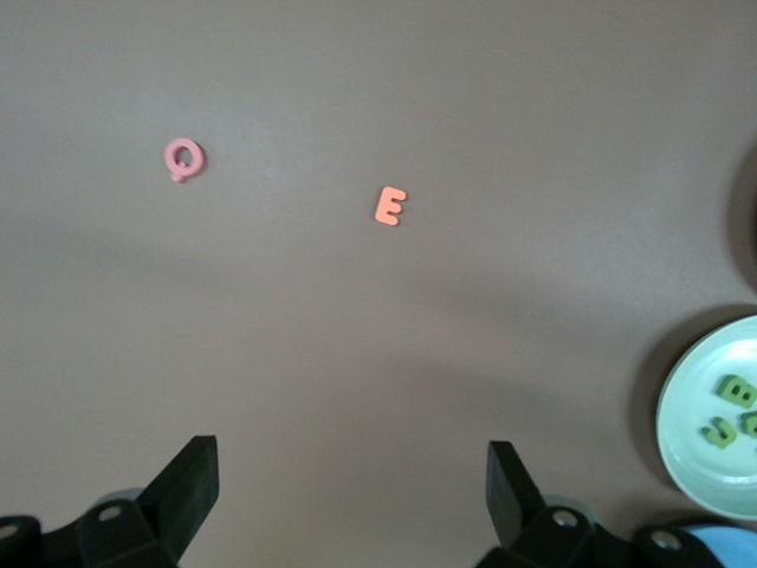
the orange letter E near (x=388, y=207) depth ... 408 millimetres
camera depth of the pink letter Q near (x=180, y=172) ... 405 millimetres
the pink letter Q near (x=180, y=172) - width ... 34 millimetres
